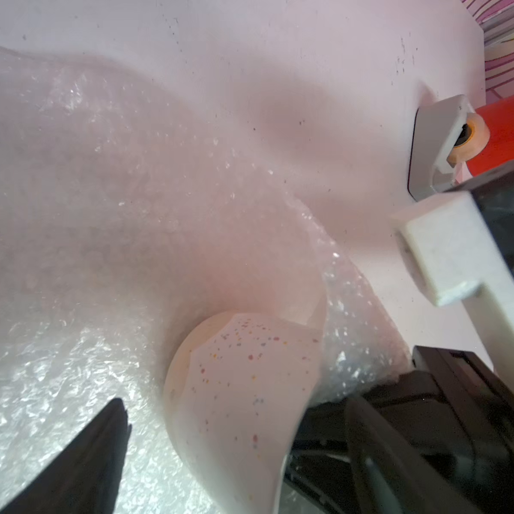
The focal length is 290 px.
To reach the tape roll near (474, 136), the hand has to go right.
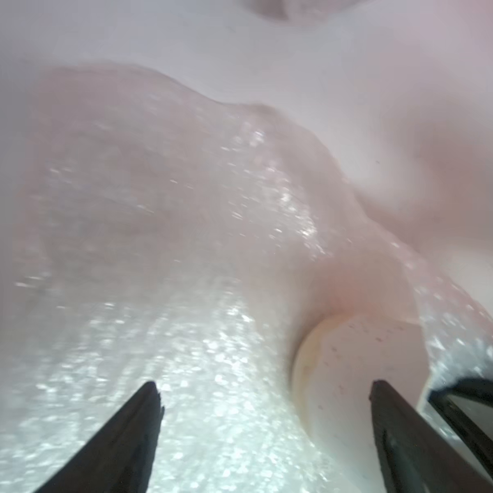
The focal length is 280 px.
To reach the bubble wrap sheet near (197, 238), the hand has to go left.
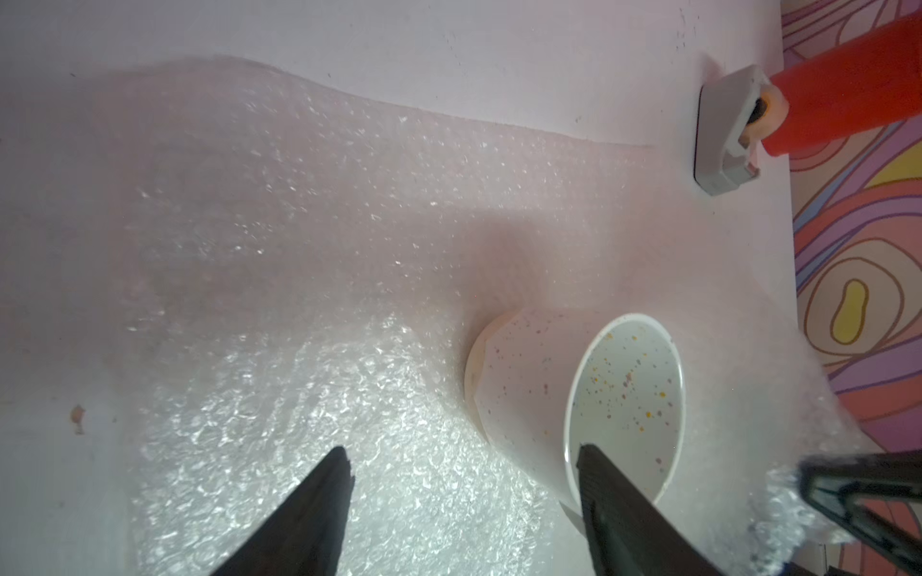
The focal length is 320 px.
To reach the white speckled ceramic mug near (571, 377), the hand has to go right.
